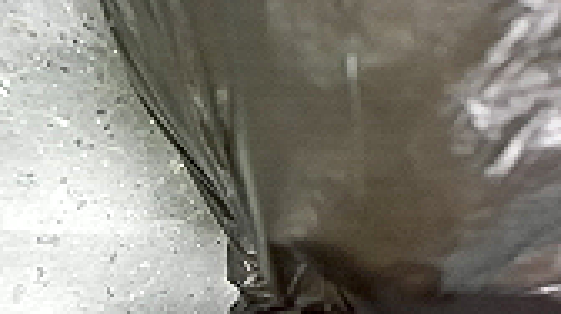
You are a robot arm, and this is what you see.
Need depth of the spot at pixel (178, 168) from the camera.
approx. 21.5 cm
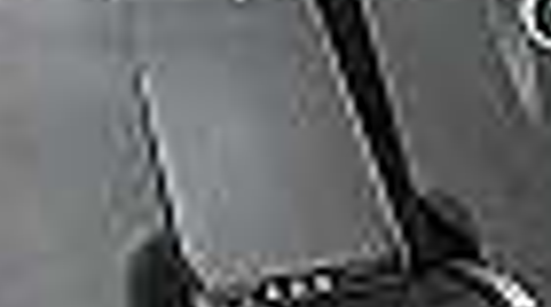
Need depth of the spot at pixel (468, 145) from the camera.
approx. 56.7 cm
